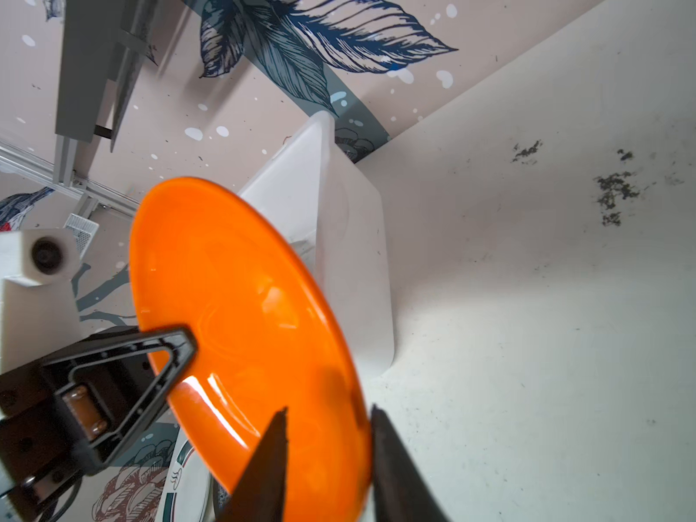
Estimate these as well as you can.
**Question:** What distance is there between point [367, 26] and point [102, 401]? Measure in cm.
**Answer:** It's about 45 cm.

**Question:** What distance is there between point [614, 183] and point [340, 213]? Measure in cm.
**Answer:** It's about 24 cm.

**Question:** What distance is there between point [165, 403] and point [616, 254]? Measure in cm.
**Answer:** It's about 34 cm.

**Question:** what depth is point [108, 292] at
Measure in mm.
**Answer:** The depth is 685 mm.

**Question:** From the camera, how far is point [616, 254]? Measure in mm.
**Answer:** Approximately 243 mm.

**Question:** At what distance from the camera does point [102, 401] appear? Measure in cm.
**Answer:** I'd say 16 cm.

